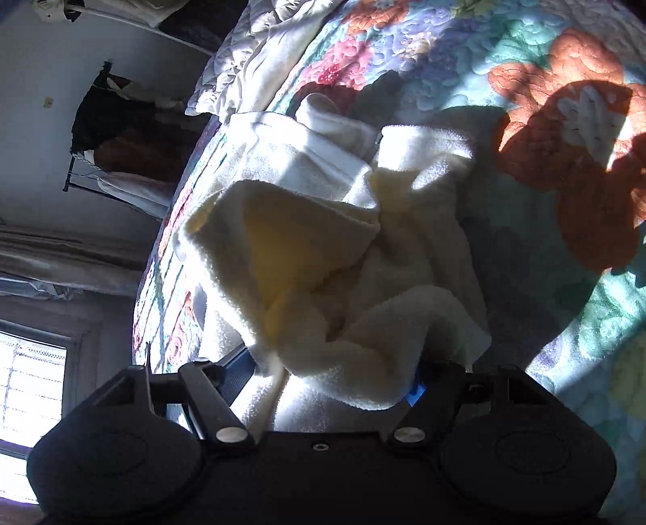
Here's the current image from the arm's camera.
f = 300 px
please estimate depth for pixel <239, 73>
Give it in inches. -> approx. 21.9 in
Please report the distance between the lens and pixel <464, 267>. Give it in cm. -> approx. 14.2 cm
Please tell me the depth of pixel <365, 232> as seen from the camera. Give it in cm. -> approx. 14.3 cm
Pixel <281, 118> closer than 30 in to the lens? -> yes
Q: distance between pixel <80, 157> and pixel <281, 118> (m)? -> approx. 1.276 m
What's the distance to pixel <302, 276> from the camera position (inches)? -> approx. 5.2 in
